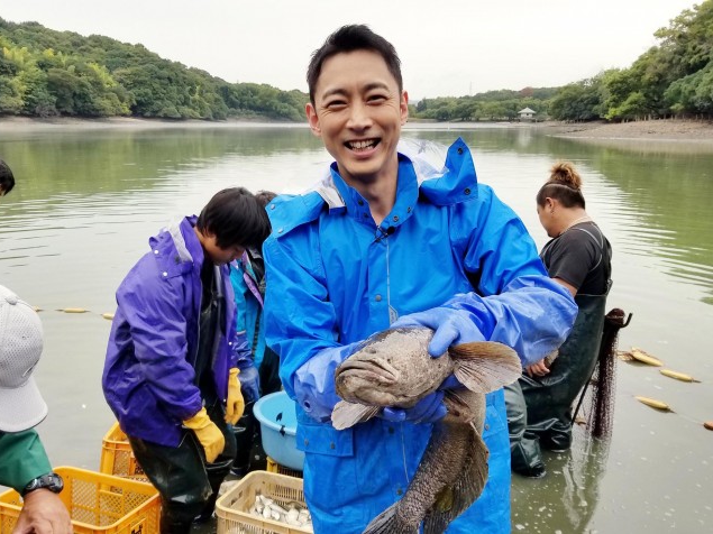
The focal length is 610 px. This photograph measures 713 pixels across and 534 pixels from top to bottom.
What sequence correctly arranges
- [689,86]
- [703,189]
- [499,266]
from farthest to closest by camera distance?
[689,86]
[703,189]
[499,266]

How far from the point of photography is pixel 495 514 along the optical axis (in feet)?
7.05

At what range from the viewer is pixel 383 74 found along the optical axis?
213cm

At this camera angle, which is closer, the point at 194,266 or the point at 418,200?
the point at 418,200

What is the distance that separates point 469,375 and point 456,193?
2.17 feet

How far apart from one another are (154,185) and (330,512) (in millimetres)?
22489

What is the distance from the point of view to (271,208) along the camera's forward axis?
91.5 inches

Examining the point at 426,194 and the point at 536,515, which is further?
the point at 536,515

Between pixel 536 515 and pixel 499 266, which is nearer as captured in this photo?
pixel 499 266

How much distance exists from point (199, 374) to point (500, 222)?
2444 mm

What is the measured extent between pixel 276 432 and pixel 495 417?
7.30ft

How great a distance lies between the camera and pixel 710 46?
237 feet

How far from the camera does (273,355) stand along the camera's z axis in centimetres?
526

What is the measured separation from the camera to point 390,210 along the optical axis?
219 centimetres

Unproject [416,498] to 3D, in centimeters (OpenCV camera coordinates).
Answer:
(20, 77, 204)

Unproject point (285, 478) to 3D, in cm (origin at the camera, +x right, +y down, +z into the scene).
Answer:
(-45, 136, 394)

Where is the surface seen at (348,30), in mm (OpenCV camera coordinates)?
(-27, -814, 2108)

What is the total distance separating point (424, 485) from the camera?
2.05 meters

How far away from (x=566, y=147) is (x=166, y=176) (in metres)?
35.6

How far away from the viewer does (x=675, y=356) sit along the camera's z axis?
295 inches

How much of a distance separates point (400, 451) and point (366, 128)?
111cm

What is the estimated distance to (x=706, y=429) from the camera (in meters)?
5.60

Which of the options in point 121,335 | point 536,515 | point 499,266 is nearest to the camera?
point 499,266
